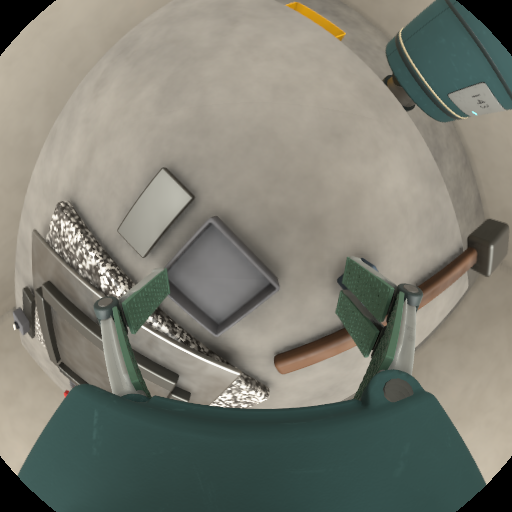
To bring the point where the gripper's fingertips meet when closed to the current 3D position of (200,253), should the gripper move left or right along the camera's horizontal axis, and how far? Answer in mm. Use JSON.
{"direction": "left", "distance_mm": 60}

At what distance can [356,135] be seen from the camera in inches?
6.76

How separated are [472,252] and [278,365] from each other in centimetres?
37.5

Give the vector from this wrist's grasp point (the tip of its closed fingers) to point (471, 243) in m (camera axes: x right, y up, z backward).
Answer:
(0.378, 0.048, -0.017)

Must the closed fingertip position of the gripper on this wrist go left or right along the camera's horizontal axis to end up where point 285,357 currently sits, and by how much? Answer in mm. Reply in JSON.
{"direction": "right", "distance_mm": 41}

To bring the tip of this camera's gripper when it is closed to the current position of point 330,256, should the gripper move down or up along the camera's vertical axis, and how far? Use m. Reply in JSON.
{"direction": "up", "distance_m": 0.026}

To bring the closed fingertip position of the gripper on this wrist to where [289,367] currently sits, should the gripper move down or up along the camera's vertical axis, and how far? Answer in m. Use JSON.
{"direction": "down", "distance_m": 0.125}

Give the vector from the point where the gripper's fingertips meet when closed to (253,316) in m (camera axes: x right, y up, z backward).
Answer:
(-0.002, -0.049, -0.063)

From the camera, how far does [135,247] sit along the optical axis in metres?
0.197

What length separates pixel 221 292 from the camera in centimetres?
22.1

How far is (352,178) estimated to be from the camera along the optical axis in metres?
0.187

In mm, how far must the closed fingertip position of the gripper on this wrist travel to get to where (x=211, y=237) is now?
71

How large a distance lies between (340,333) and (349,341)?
0.67 inches

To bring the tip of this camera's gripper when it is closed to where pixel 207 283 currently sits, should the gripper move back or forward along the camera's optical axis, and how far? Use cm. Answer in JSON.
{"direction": "forward", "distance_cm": 4.4}

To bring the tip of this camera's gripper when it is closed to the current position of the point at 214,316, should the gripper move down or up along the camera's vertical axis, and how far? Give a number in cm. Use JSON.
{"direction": "down", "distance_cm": 4.9}

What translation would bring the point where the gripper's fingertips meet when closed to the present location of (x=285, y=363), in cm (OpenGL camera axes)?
(4.0, -11.7, -5.9)

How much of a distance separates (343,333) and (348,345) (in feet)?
0.063

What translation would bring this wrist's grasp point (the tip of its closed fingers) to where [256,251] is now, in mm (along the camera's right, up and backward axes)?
(1, 31, -38)

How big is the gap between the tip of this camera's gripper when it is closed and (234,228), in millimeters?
67

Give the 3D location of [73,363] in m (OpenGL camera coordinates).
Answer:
(-0.396, -0.234, -0.245)
